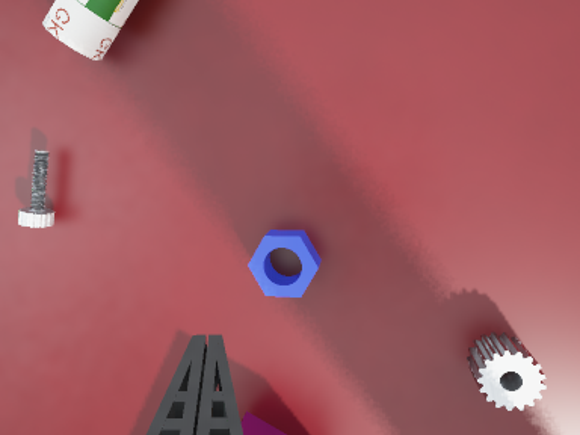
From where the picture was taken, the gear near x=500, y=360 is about 0.219 m away.
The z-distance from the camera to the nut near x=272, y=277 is 0.242 m.
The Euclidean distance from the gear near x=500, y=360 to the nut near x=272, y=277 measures 0.115 m.
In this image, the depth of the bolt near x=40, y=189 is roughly 0.255 m.
